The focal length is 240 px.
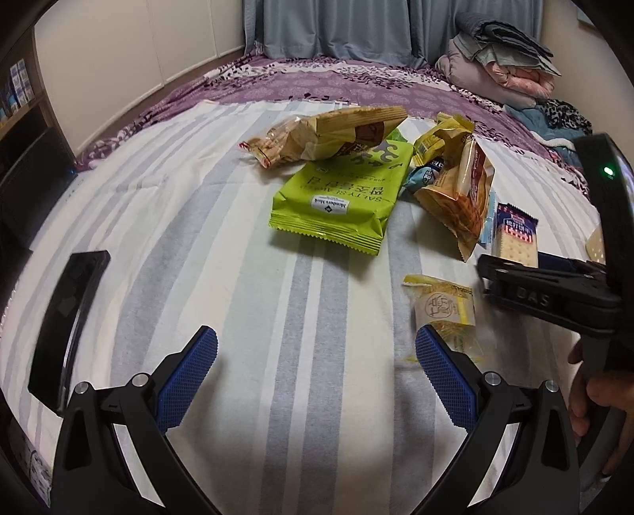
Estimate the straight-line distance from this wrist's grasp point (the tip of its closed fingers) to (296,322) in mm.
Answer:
23

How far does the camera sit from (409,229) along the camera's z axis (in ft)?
0.650

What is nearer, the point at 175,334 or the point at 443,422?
the point at 443,422

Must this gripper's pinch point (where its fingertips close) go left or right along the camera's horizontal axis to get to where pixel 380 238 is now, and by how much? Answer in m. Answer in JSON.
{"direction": "right", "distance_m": 0.041}

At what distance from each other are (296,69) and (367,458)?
1.204m

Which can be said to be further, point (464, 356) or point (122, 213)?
point (122, 213)

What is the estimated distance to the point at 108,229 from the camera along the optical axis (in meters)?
0.203

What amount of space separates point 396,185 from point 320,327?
0.110 meters

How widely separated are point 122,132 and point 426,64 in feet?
5.091

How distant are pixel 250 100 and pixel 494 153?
0.657m

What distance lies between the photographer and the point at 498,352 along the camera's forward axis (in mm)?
130

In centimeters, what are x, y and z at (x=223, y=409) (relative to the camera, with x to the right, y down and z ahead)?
(-5.3, 8.6, 11.5)

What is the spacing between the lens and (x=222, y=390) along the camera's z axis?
122 mm

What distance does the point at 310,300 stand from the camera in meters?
0.160

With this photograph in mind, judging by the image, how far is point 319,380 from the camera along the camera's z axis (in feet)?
0.423

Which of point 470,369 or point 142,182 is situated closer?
point 470,369

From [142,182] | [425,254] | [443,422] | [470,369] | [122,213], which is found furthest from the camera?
[142,182]

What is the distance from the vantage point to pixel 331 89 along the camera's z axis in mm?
661

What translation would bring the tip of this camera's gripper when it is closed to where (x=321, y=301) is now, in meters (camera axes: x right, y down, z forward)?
(0.005, -0.007, 0.029)

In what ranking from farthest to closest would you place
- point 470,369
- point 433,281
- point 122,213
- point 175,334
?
point 122,213
point 433,281
point 175,334
point 470,369

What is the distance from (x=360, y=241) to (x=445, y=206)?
72 millimetres

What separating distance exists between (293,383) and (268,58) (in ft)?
5.156

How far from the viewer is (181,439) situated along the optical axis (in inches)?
3.91

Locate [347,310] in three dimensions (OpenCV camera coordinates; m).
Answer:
(0.022, 0.033, 0.156)

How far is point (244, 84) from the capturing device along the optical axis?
28.46 inches

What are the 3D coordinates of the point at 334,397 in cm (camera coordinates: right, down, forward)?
(1.2, 7.8, 12.3)

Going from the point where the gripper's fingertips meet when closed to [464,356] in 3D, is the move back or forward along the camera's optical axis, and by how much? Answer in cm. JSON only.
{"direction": "back", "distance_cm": 5.3}
